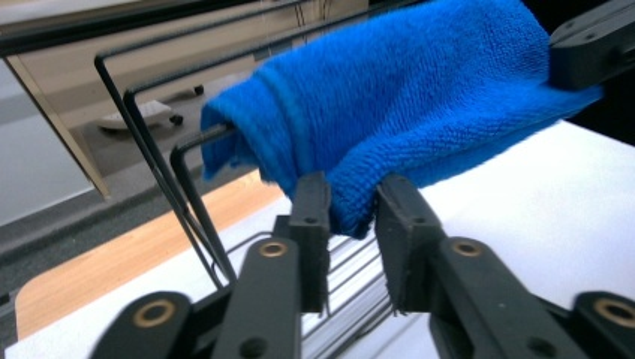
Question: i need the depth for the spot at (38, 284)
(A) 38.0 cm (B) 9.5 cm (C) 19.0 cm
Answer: A

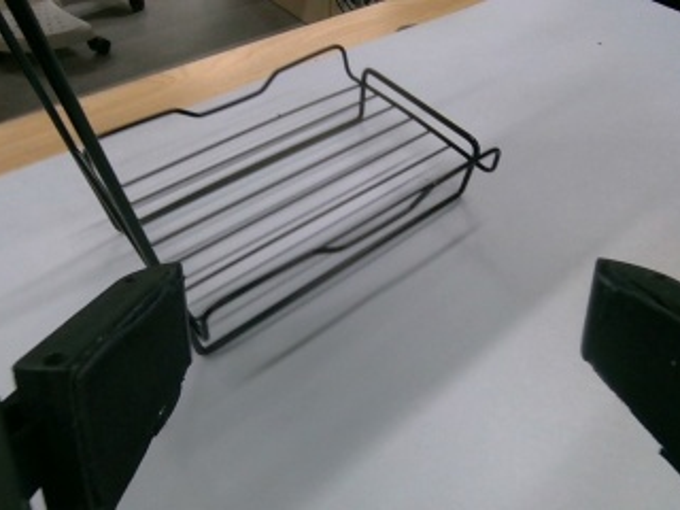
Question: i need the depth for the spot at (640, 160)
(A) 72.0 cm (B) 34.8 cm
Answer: B

